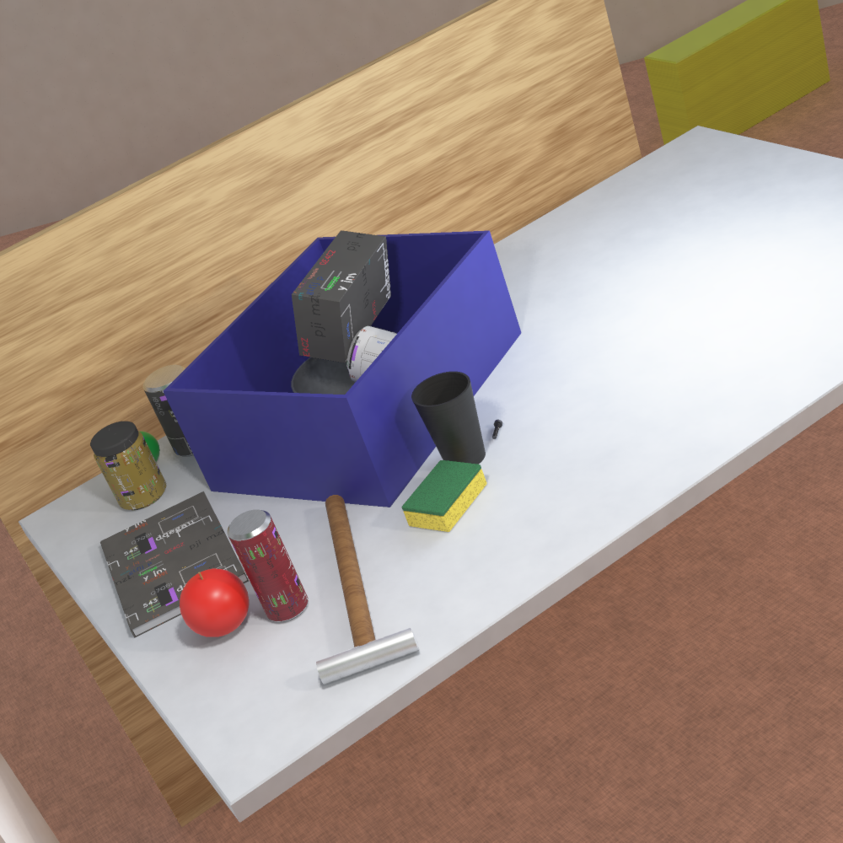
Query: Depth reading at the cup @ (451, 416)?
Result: About 1.74 metres
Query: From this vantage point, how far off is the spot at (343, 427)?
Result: About 1.73 metres
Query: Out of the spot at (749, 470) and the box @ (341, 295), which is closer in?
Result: The box @ (341, 295)
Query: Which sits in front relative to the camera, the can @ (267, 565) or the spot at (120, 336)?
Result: The can @ (267, 565)
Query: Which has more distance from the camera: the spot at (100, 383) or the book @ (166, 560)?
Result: The spot at (100, 383)
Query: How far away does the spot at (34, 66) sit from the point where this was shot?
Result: About 5.31 metres
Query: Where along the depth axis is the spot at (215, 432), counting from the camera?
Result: About 1.86 metres
